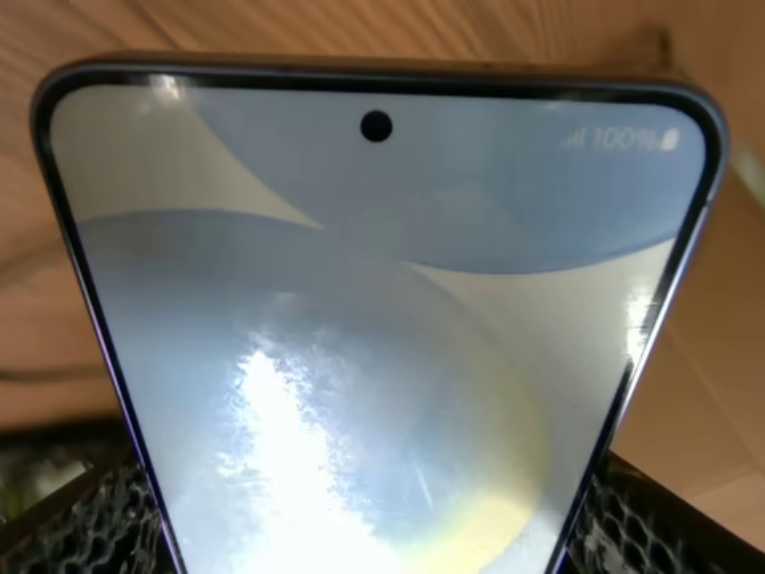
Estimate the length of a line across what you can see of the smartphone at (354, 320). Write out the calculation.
Real size ≈ 7.7 cm
Opposite edges: (91, 311), (658, 332)
Size in pixels = √((658 - 91)² + (332 - 311)²) = 567 px
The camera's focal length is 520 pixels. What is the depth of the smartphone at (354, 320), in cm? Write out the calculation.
Distance from the camera = focal length × real size / size in pixels = 520 × 7.7 / 567 = 7.1 cm
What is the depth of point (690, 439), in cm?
82.0
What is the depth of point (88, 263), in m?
0.066
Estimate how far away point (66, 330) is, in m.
0.331
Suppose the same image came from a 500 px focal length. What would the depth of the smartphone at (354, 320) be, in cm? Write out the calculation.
Distance from the camera = focal length × real size / size in pixels = 500 × 7.7 / 567 = 6.8 cm
